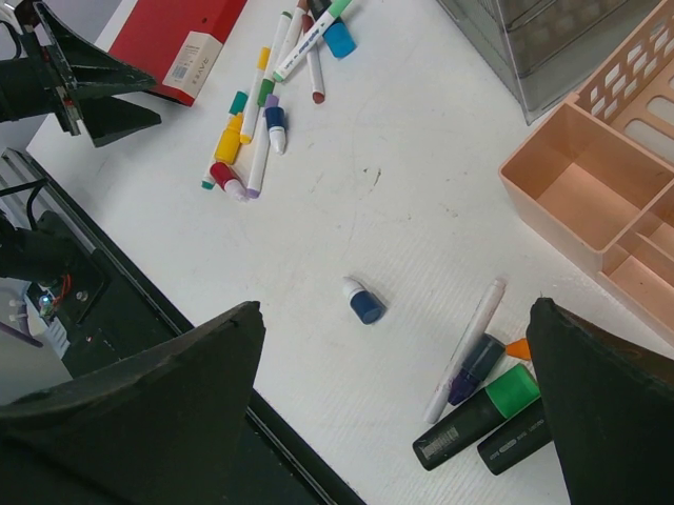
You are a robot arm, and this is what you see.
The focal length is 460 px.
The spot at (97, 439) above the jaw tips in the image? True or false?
False
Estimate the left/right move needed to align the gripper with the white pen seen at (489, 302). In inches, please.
Right: 2.8 in
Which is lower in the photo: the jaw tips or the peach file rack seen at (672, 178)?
The jaw tips
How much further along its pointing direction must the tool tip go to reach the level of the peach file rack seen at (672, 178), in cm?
11.6 cm
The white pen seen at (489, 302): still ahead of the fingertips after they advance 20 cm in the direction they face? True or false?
False
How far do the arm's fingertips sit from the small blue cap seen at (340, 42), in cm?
41.5 cm
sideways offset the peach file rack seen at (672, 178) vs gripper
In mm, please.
Right: 156 mm
